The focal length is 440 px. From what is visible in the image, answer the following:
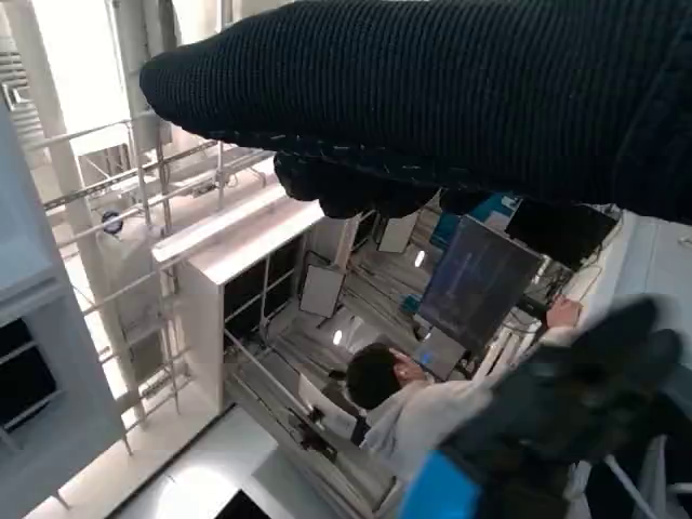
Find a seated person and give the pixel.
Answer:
[416, 406]

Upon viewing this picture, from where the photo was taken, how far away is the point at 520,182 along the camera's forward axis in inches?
2.50

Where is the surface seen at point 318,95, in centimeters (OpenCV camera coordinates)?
(-0.4, -2.6, 6.9)

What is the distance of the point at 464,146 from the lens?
64 millimetres

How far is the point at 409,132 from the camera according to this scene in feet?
0.218

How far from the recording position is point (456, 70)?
6.1cm

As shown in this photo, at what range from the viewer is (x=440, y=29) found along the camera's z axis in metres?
0.061

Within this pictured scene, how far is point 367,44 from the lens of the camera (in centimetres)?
6.4

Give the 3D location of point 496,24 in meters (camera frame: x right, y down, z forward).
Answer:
(0.020, -0.031, 0.058)

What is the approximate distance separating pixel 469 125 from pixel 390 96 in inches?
0.49

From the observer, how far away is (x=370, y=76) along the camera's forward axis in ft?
0.213

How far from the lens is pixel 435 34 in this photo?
0.201ft

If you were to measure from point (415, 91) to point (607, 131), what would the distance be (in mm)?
26
